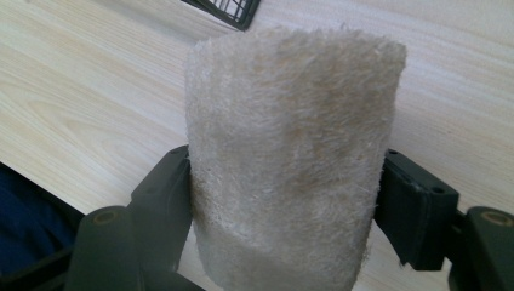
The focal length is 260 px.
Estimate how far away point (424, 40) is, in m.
0.14
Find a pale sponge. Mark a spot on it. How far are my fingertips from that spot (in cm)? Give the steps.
Where the fingertips would meet: pixel (277, 160), depth ≈ 11.2 cm
Pale sponge: pixel (291, 89), depth ≈ 5.6 cm
Forward = object depth − fingertip depth = 5.6 − 11.2 = -5.6 cm
Right of the fingertips ≈ -0.1 cm
Down from the fingertips ≈ -1.8 cm
Total distance = √(forward² + right² + down²) = √((-5.6)² + (-0.1)² + (-1.8)²) = 5.9 cm
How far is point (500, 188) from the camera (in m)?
0.14
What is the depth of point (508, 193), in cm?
14.2
